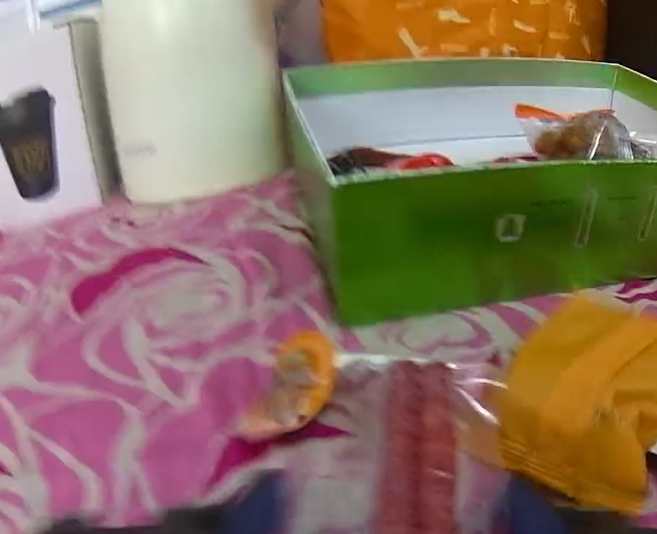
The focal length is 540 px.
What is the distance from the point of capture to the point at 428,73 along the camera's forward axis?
376 mm

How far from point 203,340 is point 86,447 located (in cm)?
6.6

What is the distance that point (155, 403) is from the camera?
0.184m

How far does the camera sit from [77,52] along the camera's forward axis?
338 mm

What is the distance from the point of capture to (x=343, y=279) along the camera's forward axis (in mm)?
212

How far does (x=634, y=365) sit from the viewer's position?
0.477 ft

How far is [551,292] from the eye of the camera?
0.768 feet

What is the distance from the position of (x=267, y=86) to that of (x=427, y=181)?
0.690ft

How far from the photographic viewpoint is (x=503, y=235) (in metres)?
0.213

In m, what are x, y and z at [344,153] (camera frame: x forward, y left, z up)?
(0.304, -0.008, 0.065)

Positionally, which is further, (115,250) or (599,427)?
(115,250)

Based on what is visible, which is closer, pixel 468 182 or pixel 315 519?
pixel 315 519

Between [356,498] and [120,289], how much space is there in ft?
0.554

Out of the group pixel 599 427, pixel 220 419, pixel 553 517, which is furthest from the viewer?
pixel 220 419

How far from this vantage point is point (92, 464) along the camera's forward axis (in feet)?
0.523

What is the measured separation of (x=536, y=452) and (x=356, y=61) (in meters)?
0.318

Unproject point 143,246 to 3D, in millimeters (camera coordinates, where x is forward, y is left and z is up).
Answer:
(296, 106, 14)
